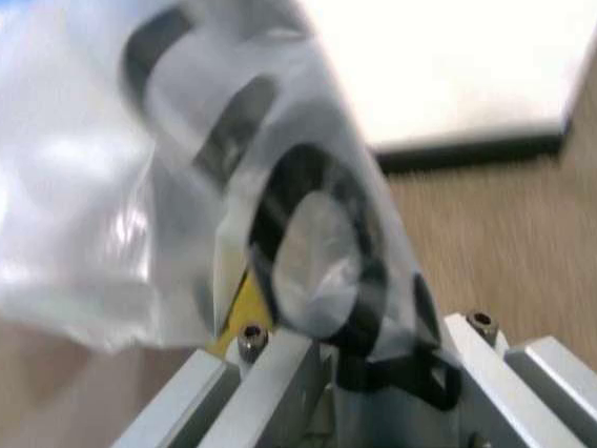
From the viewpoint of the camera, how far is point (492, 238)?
1.528 ft

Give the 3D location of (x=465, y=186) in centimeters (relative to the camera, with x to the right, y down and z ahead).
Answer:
(25.1, -4.2, 51.0)

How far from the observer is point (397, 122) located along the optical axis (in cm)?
48.0

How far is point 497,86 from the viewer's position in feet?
1.424

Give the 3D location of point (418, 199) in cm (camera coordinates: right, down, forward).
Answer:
(18.3, -2.8, 51.7)

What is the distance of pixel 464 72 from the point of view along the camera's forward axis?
425 mm

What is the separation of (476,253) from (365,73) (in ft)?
0.778

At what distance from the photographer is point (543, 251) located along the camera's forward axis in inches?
17.39

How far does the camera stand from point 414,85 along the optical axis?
44.2cm

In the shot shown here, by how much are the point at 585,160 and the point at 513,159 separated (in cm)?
10.2

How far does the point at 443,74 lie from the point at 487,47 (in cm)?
5.3

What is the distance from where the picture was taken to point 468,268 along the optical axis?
1.488 ft

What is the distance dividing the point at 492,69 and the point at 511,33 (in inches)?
1.47

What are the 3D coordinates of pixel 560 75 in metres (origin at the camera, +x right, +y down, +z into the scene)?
(0.330, -0.140, 0.420)

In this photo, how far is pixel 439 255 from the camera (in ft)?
1.541

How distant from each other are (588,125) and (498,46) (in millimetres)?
240

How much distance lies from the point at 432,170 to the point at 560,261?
18.8 cm

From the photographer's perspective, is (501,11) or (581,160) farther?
(581,160)

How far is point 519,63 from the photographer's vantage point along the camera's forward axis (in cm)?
41.4
